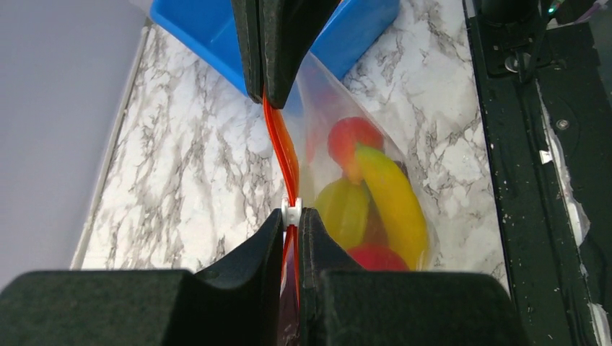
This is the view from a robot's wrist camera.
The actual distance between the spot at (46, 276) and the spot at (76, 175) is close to 76.0 cm.
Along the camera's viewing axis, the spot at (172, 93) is 66.6 cm out.
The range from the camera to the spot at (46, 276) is 3.4 cm.
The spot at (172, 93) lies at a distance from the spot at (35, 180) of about 30.0 cm.
